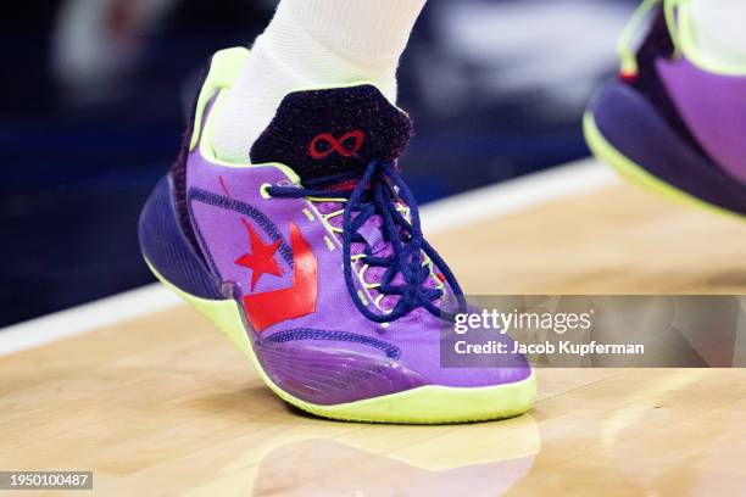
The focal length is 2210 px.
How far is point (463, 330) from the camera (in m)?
1.465
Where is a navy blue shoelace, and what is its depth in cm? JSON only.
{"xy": [394, 232], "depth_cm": 148.9}
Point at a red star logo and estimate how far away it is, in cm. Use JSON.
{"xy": [259, 257], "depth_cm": 151.9}
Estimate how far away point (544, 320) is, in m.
1.564
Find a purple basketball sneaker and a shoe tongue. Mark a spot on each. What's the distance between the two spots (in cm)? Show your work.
Purple basketball sneaker: pixel (322, 261), depth ≈ 149.0 cm
Shoe tongue: pixel (333, 132), depth ≈ 148.9 cm
Offset across the image ≈ 8.7 cm
Depth offset = 149.0 − 148.9 = 0.1 cm
Total distance = √(offset across the image² + depth offset²) = √(8.7² + 0.1²) = 8.7 cm
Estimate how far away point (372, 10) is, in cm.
146.3
